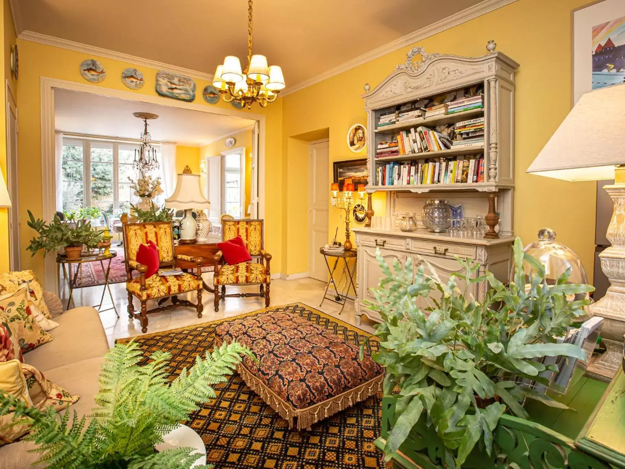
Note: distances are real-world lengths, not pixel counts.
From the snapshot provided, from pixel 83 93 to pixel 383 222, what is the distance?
15.9 ft

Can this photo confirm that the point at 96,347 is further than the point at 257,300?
No

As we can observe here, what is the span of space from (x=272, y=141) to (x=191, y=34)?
218 centimetres

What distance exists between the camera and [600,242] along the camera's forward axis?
2.26m

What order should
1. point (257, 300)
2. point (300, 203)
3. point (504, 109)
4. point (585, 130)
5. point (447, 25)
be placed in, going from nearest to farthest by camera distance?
point (585, 130), point (504, 109), point (447, 25), point (257, 300), point (300, 203)

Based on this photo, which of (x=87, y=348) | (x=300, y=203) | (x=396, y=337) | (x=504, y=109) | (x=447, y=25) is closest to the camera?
(x=396, y=337)

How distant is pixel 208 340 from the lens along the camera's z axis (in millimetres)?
3263

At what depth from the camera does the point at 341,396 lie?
6.59ft

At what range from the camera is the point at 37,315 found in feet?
7.18

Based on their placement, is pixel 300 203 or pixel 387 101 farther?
pixel 300 203

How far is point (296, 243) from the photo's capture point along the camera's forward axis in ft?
19.5

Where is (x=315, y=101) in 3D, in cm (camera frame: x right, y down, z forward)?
(5, -188, 518)

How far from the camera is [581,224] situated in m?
2.75

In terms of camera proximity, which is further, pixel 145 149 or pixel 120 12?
pixel 145 149

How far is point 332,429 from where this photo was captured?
6.71ft

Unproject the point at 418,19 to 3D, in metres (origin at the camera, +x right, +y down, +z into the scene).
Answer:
(1.01, -2.05, 3.53)

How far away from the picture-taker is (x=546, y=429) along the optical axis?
2.05ft

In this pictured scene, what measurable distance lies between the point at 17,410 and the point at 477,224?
3.44m

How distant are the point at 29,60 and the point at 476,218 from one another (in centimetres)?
487

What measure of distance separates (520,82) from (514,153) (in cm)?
57

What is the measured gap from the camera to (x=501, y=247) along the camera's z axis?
9.72ft

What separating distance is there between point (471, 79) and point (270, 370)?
2655 mm

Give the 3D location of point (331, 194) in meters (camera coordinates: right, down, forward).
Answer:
(0.24, -0.50, 4.64)
